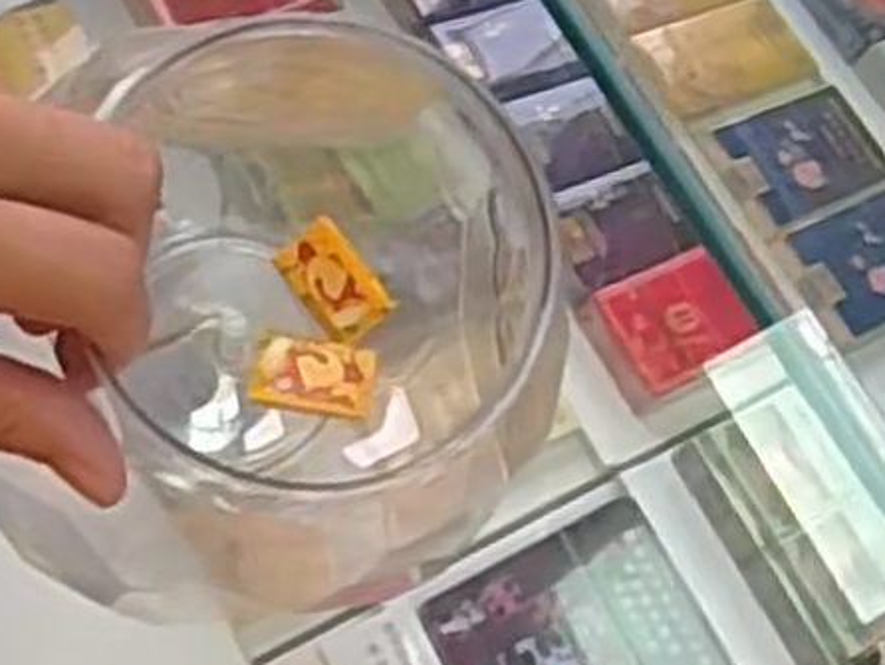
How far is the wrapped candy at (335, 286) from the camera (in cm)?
44.0
